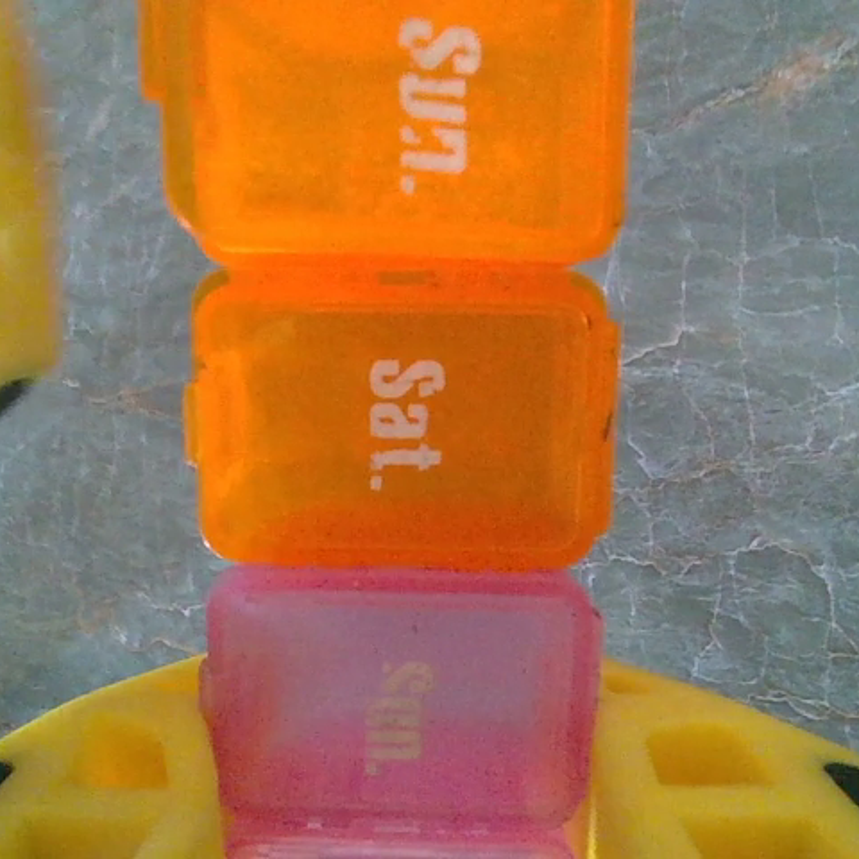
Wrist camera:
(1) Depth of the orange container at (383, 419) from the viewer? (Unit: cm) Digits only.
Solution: 6.6
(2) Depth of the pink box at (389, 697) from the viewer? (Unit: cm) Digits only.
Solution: 6.7
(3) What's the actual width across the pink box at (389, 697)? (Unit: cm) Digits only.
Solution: 2.4
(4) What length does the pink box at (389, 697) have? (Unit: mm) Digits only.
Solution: 39
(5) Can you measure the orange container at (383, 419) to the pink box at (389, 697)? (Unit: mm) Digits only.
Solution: 27
